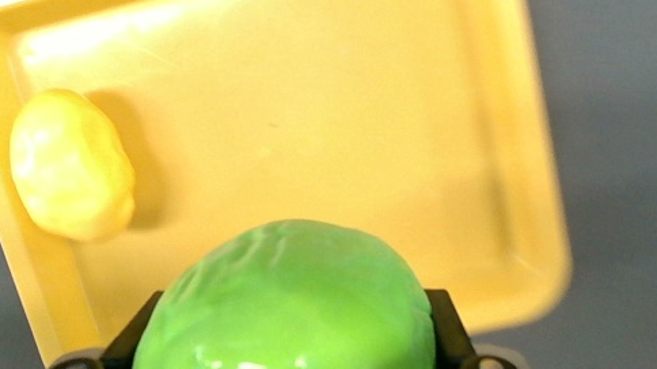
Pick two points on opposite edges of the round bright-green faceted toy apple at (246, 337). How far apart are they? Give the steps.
Real size ~ 6.7 cm
Endpoints: (143, 337), (435, 337)
Size in pixels = 435 - 143 = 292 px
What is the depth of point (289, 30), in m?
0.32
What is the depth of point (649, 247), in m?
0.34
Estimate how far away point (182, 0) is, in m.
0.32
